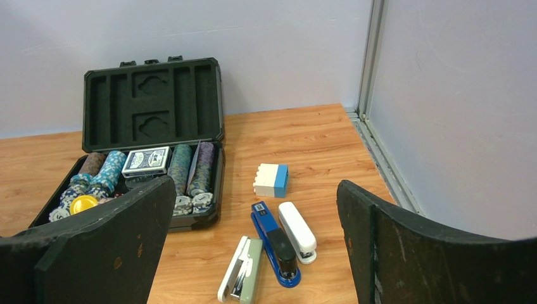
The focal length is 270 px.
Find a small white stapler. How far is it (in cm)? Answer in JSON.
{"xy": [299, 232], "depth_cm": 42.0}
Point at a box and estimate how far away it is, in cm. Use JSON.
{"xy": [153, 101], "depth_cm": 65.5}
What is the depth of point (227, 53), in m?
0.700
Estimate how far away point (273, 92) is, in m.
0.774
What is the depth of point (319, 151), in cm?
64.0
